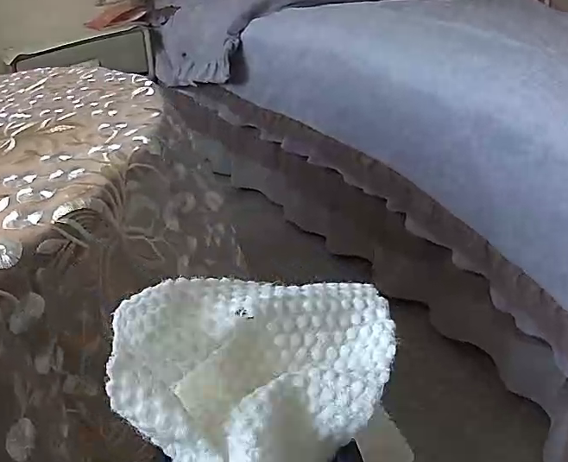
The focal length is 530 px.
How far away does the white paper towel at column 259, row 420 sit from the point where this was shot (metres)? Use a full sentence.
The estimated depth of the white paper towel at column 259, row 420 from the camera is 0.096 m.
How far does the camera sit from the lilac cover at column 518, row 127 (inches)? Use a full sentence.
The depth of the lilac cover at column 518, row 127 is 26.5 in.
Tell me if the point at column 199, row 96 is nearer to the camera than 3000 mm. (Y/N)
Y
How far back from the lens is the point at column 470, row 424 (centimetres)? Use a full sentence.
The point at column 470, row 424 appears at a camera distance of 77.4 cm.
